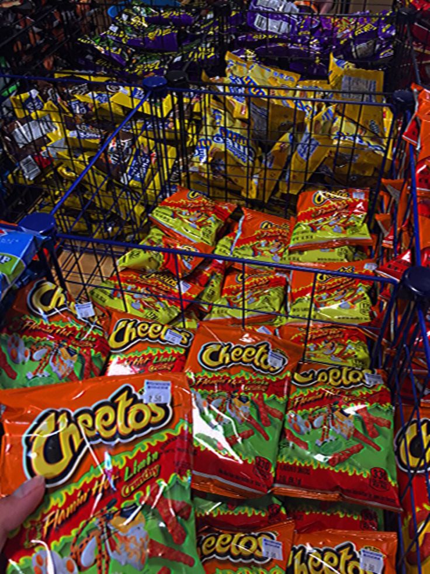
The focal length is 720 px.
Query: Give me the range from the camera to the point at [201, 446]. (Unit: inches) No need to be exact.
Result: roughly 32 in
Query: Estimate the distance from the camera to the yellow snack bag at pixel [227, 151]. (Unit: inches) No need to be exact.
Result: roughly 48 in
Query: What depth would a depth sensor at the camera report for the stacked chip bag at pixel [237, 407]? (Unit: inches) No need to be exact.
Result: roughly 33 in
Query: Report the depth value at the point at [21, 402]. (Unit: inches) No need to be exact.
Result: roughly 28 in
